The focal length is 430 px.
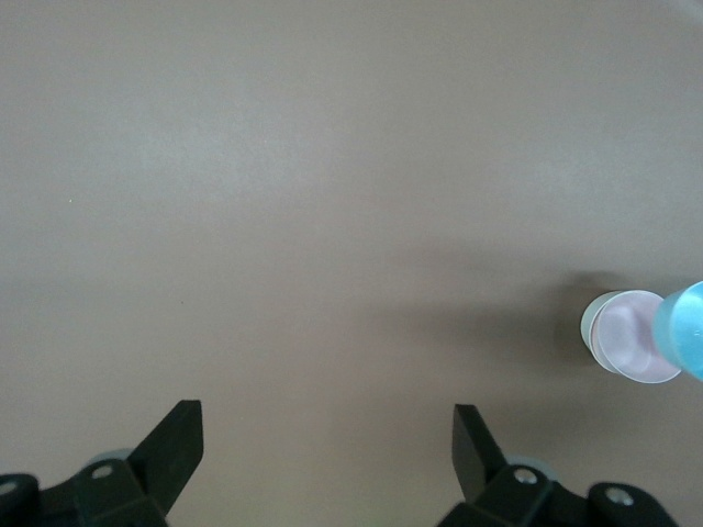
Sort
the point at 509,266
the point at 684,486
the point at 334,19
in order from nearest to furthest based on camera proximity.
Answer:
1. the point at 334,19
2. the point at 509,266
3. the point at 684,486

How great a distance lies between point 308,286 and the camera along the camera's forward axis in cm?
60.5

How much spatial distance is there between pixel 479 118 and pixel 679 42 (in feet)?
0.900

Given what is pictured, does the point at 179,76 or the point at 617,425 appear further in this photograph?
the point at 617,425

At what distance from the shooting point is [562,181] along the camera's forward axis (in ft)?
1.911

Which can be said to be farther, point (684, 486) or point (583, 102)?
point (684, 486)

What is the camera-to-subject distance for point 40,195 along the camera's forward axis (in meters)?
0.585

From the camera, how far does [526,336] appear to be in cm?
61.6

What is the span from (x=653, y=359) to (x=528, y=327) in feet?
0.540

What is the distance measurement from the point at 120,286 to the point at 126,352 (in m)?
0.100

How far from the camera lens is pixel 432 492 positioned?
0.652 m

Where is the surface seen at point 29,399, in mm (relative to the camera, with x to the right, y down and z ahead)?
(-488, 196, 632)

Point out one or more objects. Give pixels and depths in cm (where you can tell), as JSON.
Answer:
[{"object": "white bowl", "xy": [594, 326], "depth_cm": 56.7}, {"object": "pink bowl", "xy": [626, 343], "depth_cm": 58.8}, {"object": "blue bowl", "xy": [685, 329]}]

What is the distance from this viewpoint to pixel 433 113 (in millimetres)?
569

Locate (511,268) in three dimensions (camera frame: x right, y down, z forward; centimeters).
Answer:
(22.1, 0.0, 60.1)

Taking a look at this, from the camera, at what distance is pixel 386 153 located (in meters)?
0.577

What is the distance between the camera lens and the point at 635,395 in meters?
0.629

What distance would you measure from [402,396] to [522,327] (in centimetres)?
20.1
